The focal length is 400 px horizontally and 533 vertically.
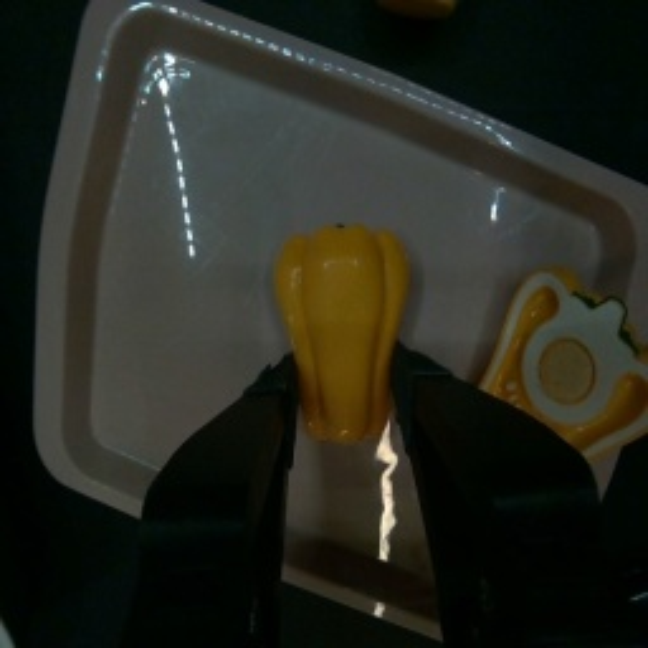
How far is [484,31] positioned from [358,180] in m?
0.063

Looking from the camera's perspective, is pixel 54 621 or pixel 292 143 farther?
pixel 54 621

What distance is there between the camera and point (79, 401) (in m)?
0.181

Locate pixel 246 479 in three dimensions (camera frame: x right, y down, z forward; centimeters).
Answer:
(-1.5, 2.2, 7.5)

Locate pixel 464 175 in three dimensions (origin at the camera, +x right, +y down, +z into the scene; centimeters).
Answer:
(5.6, -4.4, 15.7)

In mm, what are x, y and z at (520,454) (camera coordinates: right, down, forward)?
(39, 19, 78)

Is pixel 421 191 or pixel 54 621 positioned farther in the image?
pixel 54 621

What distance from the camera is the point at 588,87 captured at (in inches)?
5.85

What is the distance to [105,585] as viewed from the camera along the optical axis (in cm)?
20.5

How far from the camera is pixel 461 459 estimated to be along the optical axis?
3.36 inches

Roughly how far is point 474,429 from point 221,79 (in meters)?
0.141

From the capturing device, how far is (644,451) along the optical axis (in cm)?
16.6

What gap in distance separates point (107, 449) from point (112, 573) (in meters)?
0.055

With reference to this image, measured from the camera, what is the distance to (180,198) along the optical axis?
17.1cm

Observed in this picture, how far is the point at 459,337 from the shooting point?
0.546 feet

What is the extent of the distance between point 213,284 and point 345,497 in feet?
0.306

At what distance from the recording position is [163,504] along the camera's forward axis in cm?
7.1

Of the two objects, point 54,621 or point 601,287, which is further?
point 54,621

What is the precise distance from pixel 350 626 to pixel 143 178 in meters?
0.185

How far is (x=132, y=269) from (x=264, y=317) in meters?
0.062

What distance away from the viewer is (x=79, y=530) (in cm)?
20.1
